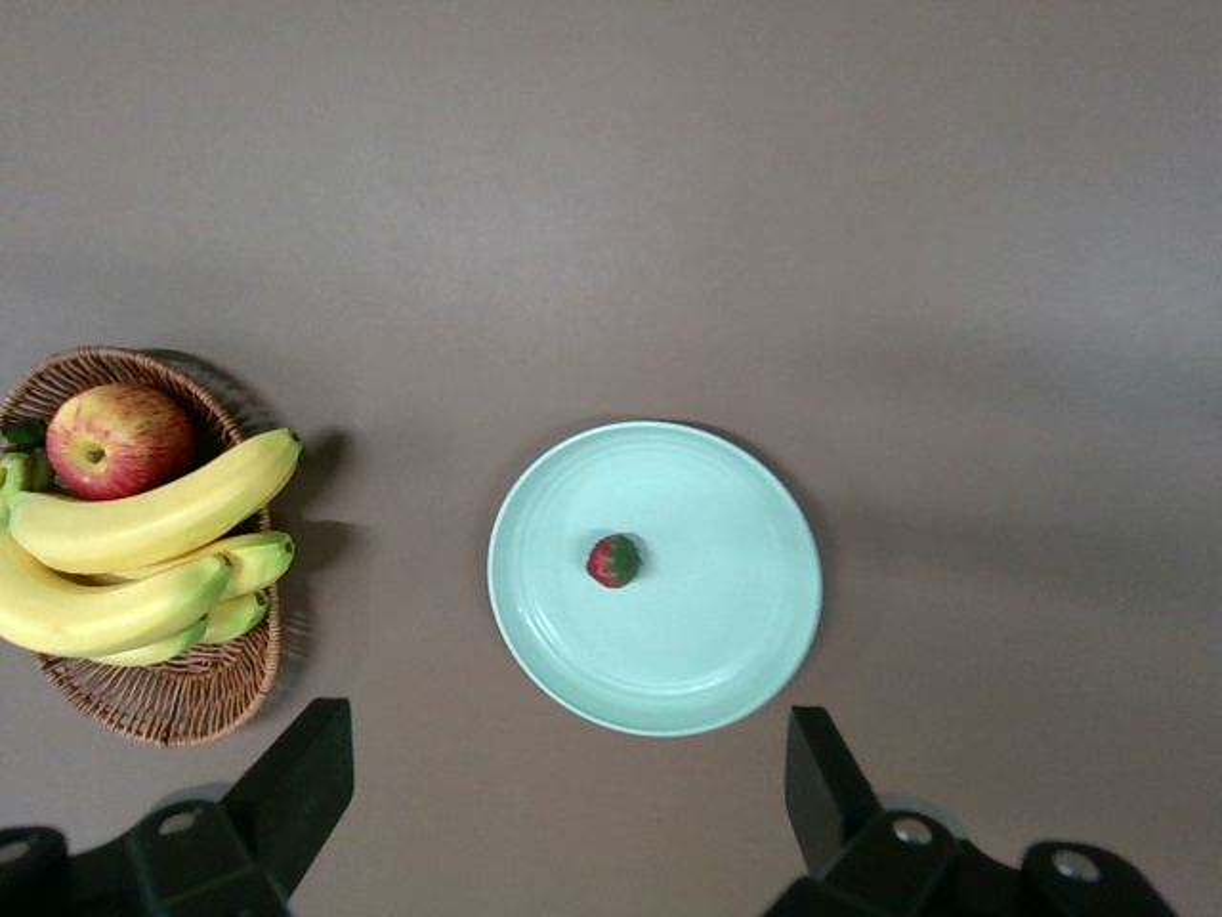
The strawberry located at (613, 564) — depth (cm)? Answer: Estimated at 43.1 cm.
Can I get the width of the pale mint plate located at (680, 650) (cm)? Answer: Best guess: 19.8 cm.
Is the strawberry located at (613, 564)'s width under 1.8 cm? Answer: No.
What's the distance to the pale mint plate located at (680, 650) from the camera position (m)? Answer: It's 0.465 m away.
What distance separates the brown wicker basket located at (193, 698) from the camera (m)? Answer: Roughly 0.532 m from the viewpoint.
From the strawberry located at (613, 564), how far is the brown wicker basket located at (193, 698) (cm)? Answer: roughly 34.0 cm
